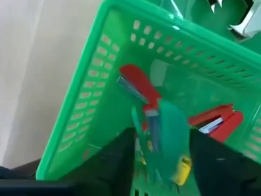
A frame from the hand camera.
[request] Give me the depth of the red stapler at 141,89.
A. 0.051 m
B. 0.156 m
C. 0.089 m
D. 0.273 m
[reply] B
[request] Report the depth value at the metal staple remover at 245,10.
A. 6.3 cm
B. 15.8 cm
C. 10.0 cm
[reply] B
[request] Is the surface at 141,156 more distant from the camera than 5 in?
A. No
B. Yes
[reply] B
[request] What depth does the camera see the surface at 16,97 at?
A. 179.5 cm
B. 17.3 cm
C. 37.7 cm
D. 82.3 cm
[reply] B
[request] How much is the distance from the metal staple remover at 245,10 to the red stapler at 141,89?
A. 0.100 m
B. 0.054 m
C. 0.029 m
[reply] A
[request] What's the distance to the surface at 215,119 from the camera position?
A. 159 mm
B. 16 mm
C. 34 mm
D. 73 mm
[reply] A
